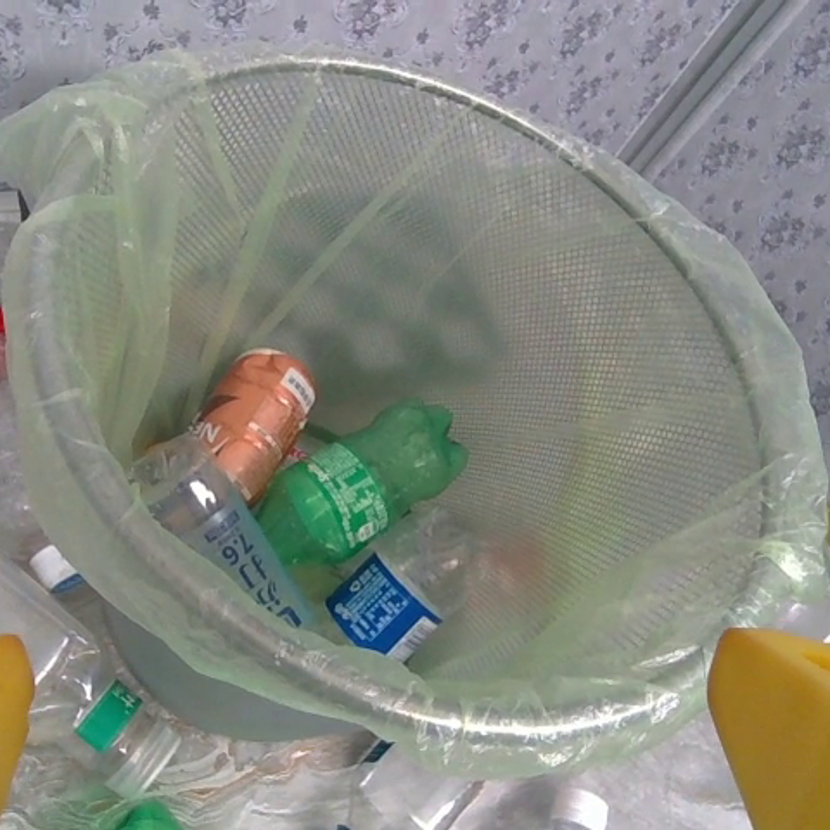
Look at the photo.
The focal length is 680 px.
the green bottle near 353,497 depth along approach from the gripper tips:
247 mm
side offset from the jaws to the copper-labelled bottle near 251,408:
left by 64 mm
fingertip-to-green bottle near 353,497 lateral offset:
left by 6 mm
